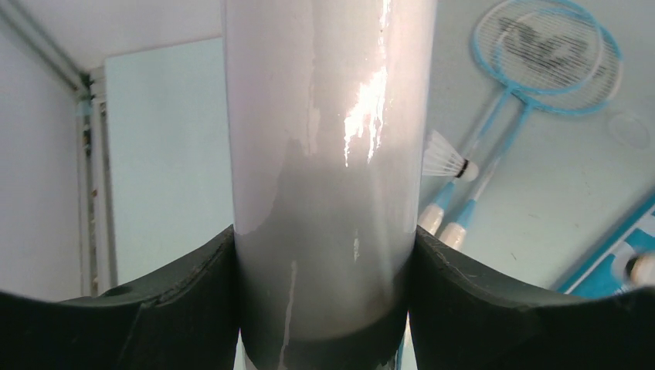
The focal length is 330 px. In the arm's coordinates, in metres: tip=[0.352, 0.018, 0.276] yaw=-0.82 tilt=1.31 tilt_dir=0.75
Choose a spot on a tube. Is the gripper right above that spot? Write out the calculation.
Tube: pixel (328, 58)
Going straight down, the gripper lands at: (325, 225)
Offset right in the picture ≈ 0.000 m
Offset up in the picture ≈ 0.013 m
Picture right, in the arm's axes = (cos(yaw), sin(yaw)) = (cos(-0.82), sin(-0.82)) = (0.682, -0.731)
Picture up, in the arm's axes = (-sin(yaw), cos(yaw)) = (0.731, 0.682)
Move = offset right · picture right + offset up · picture up = 0.000 · (0.682, -0.731) + 0.013 · (0.731, 0.682) = (0.010, 0.009) m
New position = tip + move = (0.352, 0.018) + (0.010, 0.009) = (0.362, 0.027) m
Distance to move = √(0.010² + 0.009²) = 0.013 m
Lined up (within 0.02 m)? 0.013 < 0.02, so yes
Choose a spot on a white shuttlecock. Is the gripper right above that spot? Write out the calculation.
White shuttlecock: pixel (444, 163)
Going straight down, the gripper lands at: (325, 225)
Offset right in the picture ≈ 0.152 m
Offset up in the picture ≈ 0.155 m
Picture right, in the arm's axes = (cos(yaw), sin(yaw)) = (cos(-0.82), sin(-0.82)) = (0.682, -0.731)
Picture up, in the arm's axes = (-sin(yaw), cos(yaw)) = (0.731, 0.682)
Move = offset right · picture right + offset up · picture up = 0.152 · (0.682, -0.731) + 0.155 · (0.731, 0.682) = (0.217, -0.005) m
New position = tip + move = (0.352, 0.018) + (0.217, -0.005) = (0.569, 0.013) m
Distance to move = √(0.217² + (-0.005)²) = 0.217 m
Lined up (within 0.02 m)? 0.217 ≥ 0.02, so no
